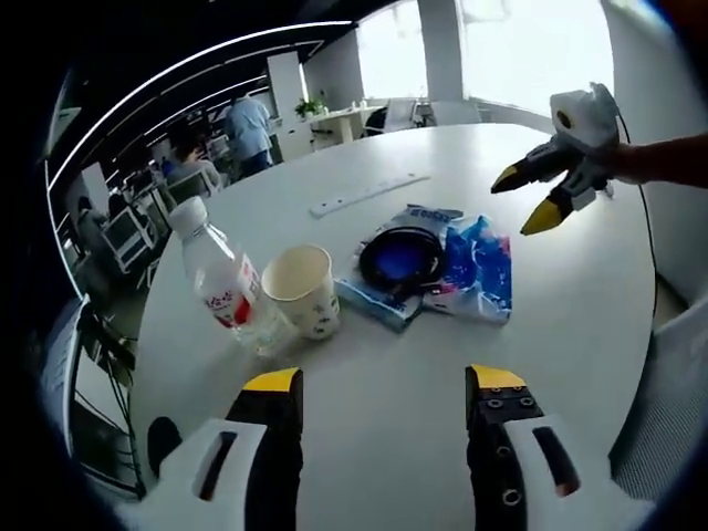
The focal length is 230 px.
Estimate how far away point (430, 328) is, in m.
0.237
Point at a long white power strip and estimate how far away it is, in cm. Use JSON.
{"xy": [335, 204], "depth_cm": 46.6}
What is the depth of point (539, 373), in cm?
17.5
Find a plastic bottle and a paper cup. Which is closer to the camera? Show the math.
Plastic bottle: pixel (222, 276), depth ≈ 15.4 cm
Paper cup: pixel (295, 281), depth ≈ 23.2 cm
Comparison: 15.4 < 23.2
Closer: plastic bottle
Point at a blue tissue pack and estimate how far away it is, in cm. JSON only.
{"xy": [472, 290], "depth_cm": 21.0}
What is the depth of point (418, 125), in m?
2.396
